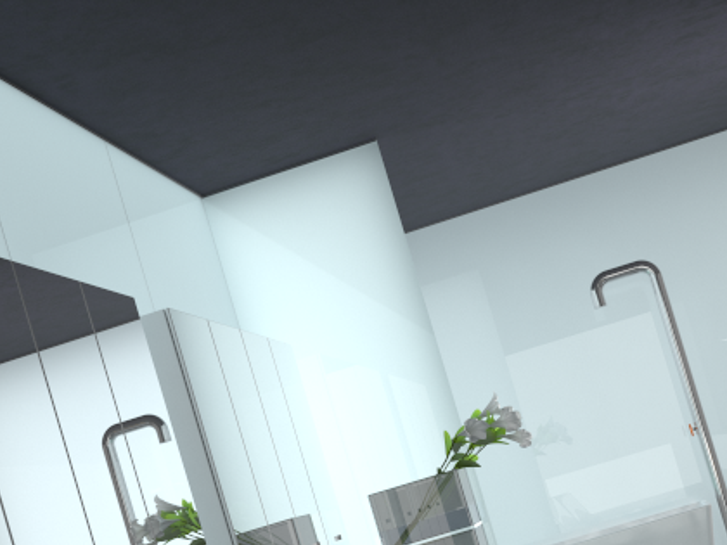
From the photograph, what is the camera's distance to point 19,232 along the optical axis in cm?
684

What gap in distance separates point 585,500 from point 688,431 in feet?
3.64

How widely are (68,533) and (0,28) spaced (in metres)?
2.57

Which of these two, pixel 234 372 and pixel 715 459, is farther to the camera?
pixel 715 459

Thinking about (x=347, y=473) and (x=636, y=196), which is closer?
(x=347, y=473)

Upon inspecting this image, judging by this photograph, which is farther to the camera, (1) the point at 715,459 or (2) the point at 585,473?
(2) the point at 585,473

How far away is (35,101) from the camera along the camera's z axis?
303 inches

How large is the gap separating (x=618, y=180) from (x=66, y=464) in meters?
9.50

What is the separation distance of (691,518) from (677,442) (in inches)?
52.8

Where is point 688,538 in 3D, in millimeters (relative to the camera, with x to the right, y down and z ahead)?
(2679, 2188, 12434)

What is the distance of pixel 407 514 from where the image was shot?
30.8ft

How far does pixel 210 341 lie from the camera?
786 cm

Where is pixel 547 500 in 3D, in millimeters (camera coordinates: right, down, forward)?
(1682, 2076, 13822)

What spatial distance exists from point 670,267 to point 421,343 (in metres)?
4.33

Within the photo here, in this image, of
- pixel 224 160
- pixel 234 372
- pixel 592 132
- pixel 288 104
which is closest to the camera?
pixel 234 372

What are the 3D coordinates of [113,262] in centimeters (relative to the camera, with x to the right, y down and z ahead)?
(-130, -5, 809)

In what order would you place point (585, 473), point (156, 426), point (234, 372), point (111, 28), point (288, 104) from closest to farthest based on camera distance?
point (156, 426) < point (111, 28) < point (234, 372) < point (288, 104) < point (585, 473)

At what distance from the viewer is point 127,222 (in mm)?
8609

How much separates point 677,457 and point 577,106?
3.91 meters

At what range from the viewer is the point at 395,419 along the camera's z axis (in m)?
10.3

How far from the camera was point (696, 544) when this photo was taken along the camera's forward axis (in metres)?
12.4

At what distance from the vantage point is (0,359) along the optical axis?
16.5 feet

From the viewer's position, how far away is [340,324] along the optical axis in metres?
10.4
